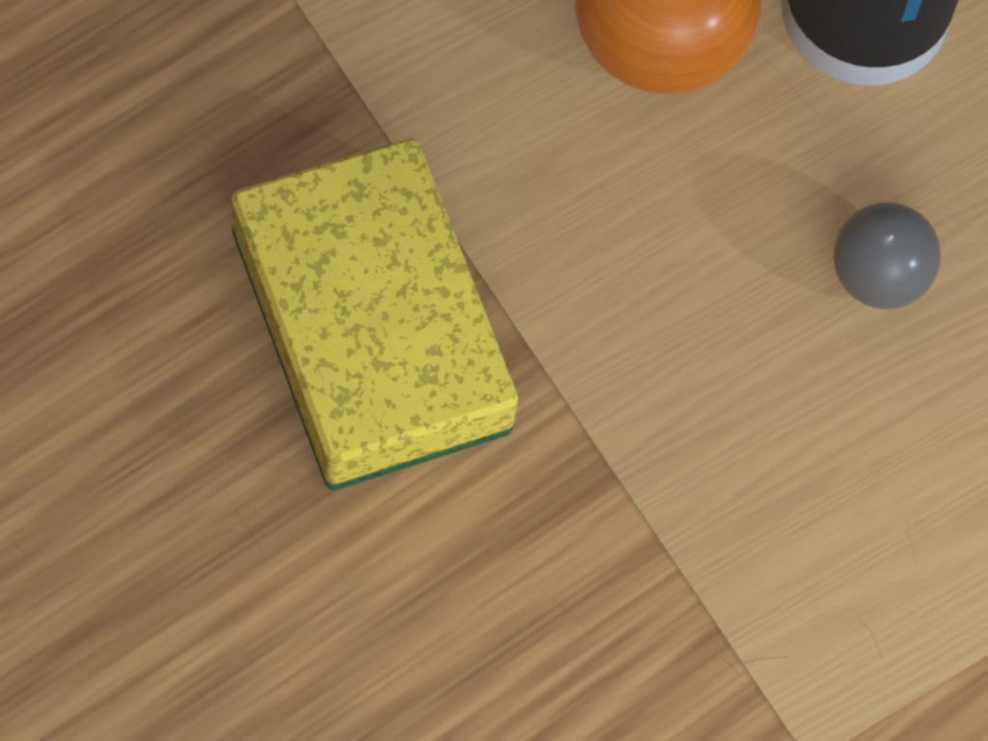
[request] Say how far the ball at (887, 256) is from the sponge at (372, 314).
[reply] 18 centimeters
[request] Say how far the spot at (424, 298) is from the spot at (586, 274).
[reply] 7 centimeters
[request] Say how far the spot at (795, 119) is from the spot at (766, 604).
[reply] 19 centimeters
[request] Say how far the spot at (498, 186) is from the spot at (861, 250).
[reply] 14 centimeters
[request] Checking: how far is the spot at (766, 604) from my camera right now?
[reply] 138 centimeters
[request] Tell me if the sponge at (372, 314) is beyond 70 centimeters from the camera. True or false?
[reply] true
